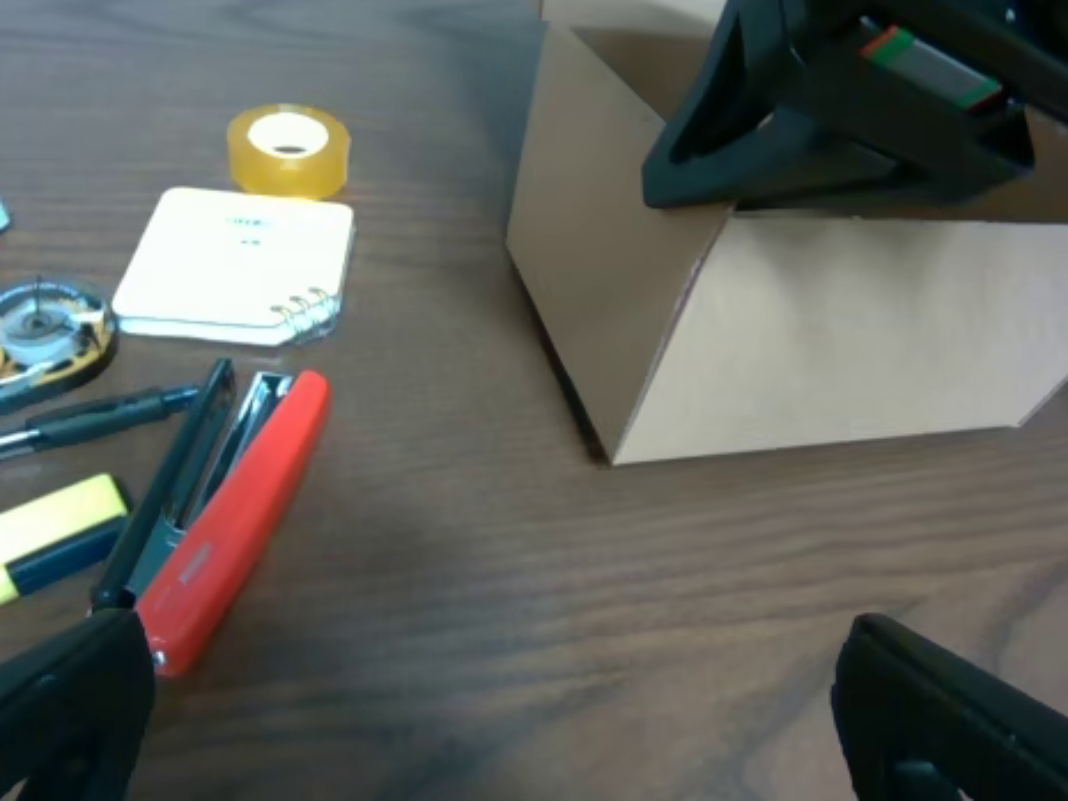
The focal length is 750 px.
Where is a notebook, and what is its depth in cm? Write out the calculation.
Position in the image: (235, 274)
Edge pixels: (133, 258), (344, 279)
Apparent span = √((344 − 133)² + (279 − 258)²) = 212 px
Physical span ≈ 8.0 cm
Distance = focal length × physical span / apparent span = 750 × 8.0 / 212 = 28.3 cm
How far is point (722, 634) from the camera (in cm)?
23.8
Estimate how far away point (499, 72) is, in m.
0.457
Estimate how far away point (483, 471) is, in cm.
26.3
